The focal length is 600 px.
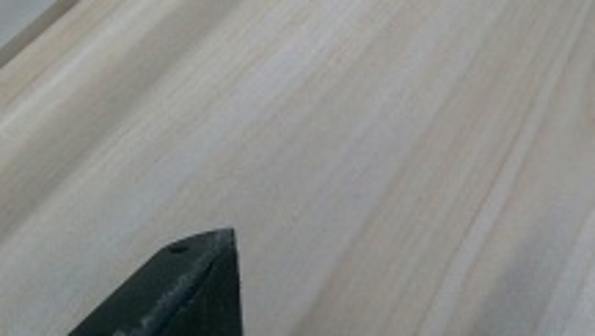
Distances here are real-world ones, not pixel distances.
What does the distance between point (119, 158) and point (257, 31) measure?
4.8 cm

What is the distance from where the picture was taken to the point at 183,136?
0.15 metres

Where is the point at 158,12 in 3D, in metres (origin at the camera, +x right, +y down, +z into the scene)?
(-0.034, -0.039, 0.166)

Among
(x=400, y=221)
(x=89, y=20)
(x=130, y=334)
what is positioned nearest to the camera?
(x=130, y=334)

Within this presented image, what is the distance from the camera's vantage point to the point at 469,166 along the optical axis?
0.482ft

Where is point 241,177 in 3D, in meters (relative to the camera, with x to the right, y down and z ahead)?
(-0.013, 0.003, 0.145)

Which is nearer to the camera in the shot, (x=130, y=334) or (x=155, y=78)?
(x=130, y=334)

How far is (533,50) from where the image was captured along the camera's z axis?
16.5 centimetres

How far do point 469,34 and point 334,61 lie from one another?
1.57 inches

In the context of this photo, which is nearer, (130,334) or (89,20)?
(130,334)

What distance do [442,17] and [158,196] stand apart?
91mm

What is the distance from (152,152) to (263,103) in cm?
2.9

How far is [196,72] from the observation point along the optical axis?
0.16 metres

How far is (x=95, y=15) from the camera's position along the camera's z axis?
165 millimetres

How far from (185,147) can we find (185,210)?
0.02 meters

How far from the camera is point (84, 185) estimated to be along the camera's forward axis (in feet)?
0.47

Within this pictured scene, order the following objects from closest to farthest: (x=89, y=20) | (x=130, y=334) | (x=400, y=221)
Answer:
1. (x=130, y=334)
2. (x=400, y=221)
3. (x=89, y=20)

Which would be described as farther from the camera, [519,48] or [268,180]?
[519,48]

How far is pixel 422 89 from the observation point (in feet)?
0.52

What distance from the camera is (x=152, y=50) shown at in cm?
16.1

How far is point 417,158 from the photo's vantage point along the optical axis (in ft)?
0.48

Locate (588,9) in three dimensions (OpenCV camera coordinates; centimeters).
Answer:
(8.7, -4.8, 17.3)

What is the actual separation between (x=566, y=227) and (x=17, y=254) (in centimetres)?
12.4
